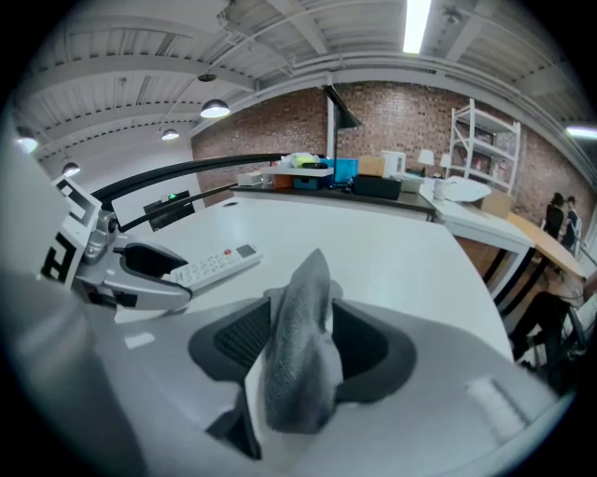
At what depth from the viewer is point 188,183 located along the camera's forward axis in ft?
14.523

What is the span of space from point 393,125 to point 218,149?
457.5 cm

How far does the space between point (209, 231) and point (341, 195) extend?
1.705 ft

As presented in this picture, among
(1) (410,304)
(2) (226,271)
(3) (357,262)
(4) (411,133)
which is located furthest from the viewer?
(4) (411,133)

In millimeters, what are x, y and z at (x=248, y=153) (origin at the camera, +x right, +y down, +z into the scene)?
(-1344, -2041, 3235)

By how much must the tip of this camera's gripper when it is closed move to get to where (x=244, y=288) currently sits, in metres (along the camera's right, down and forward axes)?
(-0.065, 0.020, 0.061)

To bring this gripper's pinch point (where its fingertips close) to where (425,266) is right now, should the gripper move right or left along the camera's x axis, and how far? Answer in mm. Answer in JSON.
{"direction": "right", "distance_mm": 206}

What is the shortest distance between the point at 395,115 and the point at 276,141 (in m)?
2.385

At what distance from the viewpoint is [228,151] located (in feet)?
11.503

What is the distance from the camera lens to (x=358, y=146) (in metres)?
2.124

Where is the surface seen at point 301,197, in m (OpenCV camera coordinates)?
(0.007, -0.173, 0.700)

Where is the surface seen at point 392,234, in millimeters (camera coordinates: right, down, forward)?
(194, 5, 266)

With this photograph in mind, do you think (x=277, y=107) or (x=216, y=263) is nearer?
(x=216, y=263)

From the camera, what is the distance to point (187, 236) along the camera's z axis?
297mm

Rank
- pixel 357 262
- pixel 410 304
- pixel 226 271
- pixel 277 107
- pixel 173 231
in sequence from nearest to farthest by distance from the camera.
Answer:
pixel 410 304 → pixel 226 271 → pixel 357 262 → pixel 173 231 → pixel 277 107

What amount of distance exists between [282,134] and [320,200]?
2830 millimetres

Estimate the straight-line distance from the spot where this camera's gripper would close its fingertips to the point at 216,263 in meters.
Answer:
0.130

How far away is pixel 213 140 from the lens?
3590 mm

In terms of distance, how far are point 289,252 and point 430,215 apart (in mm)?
596

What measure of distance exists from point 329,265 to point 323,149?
281.8 centimetres

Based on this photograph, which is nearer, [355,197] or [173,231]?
[173,231]

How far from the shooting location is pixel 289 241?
260 mm

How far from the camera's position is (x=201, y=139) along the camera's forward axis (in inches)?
149.20

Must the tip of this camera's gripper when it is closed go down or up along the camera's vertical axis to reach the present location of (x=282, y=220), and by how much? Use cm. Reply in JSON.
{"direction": "up", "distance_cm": 8.2}

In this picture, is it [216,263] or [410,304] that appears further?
[216,263]

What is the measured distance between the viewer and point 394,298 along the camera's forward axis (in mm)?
139

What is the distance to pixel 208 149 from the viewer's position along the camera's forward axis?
385.8 cm
